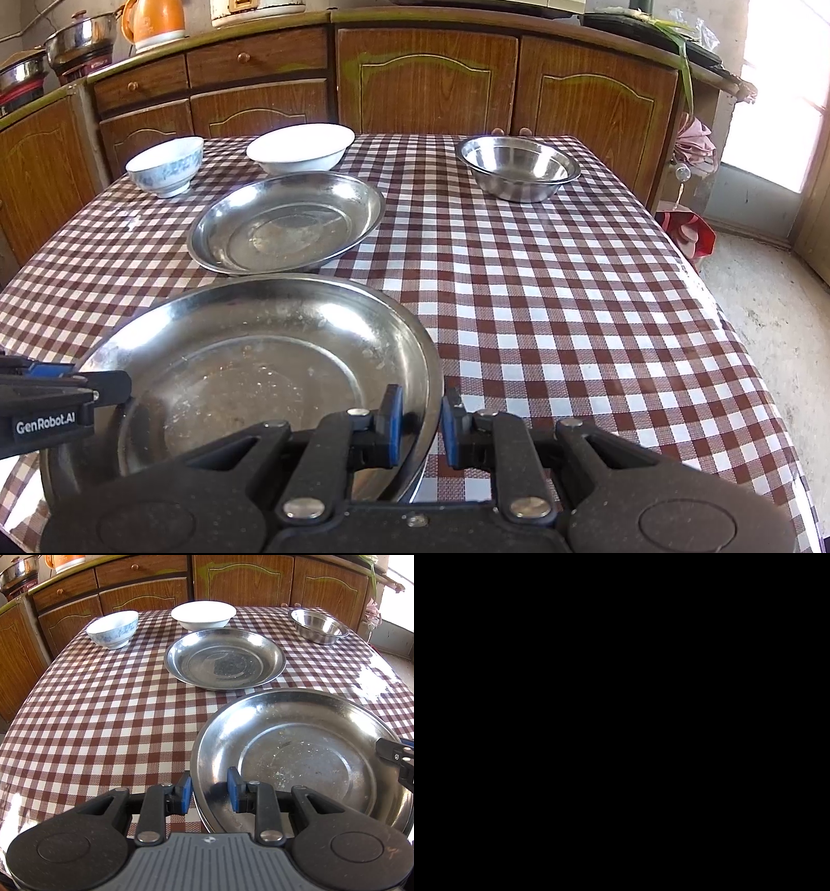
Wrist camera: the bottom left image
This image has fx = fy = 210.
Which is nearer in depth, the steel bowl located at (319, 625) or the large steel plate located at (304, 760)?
The large steel plate is closest.
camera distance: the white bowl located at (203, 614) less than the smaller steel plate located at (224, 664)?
no
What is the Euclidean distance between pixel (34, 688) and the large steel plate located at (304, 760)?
Straight line: 534 mm.
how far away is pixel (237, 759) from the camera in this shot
190 mm from the camera.
